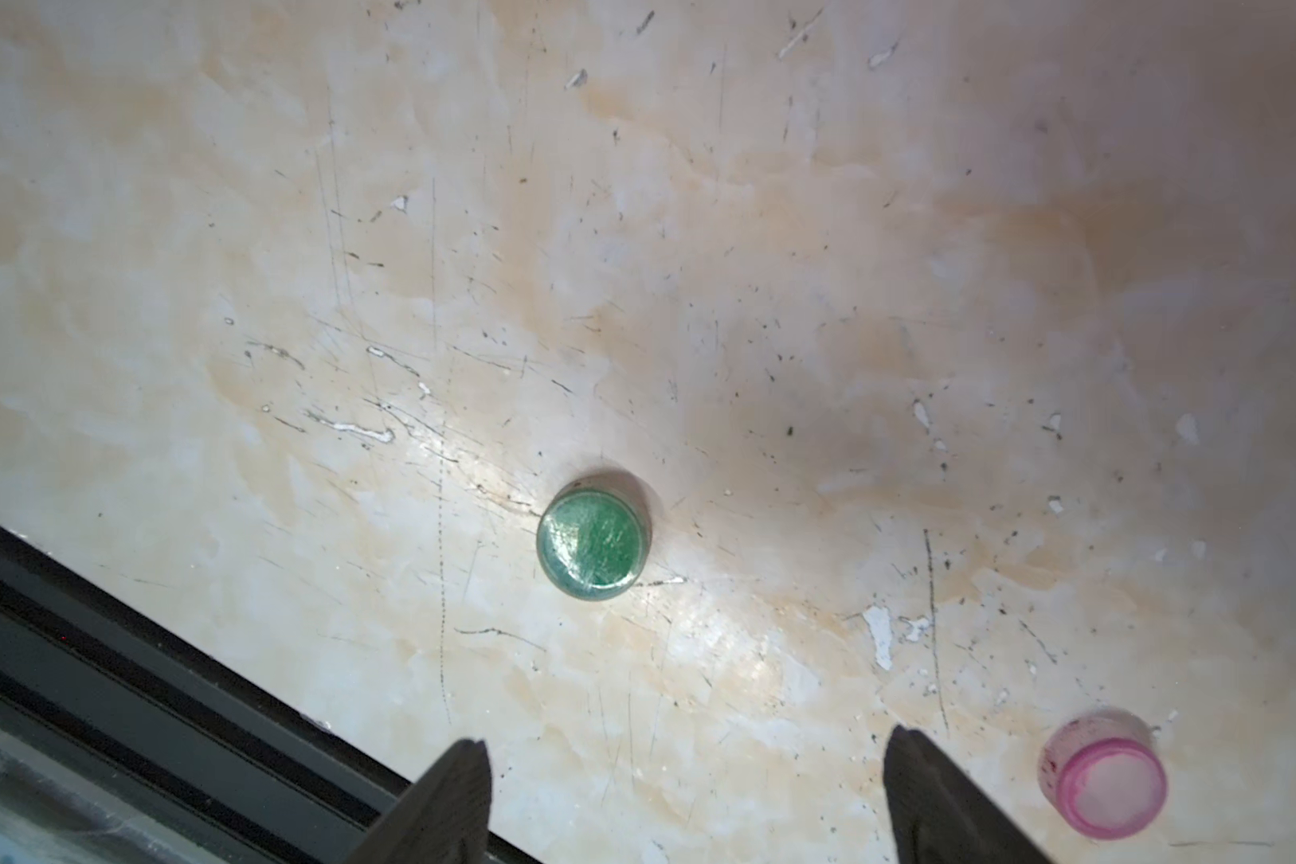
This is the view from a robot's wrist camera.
Would a 0.043 m slot accommodate the green lid @ x=595, y=532 widthwise? Reply YES or NO. Answer: YES
What is the depth value of the pink lid @ x=1107, y=778? [meters] A rough figure will do. Answer: about 0.17 m
